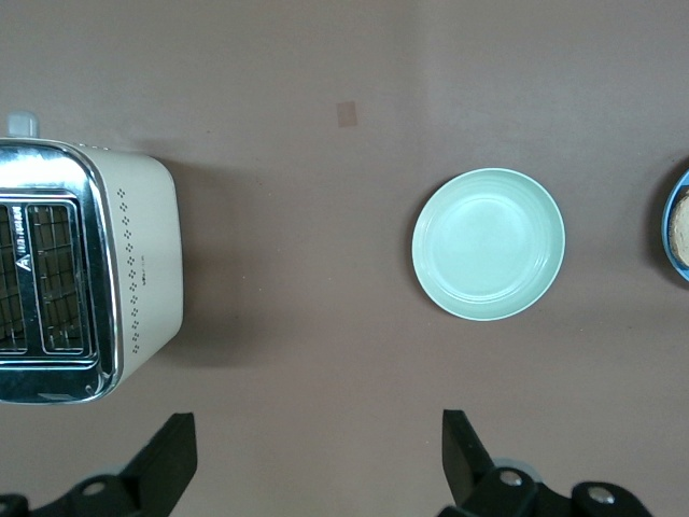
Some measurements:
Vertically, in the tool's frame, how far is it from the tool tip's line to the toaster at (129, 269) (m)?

Up: 0.034 m

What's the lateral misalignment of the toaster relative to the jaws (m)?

Left: 0.203 m

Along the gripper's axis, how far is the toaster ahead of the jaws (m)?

~0.244 m

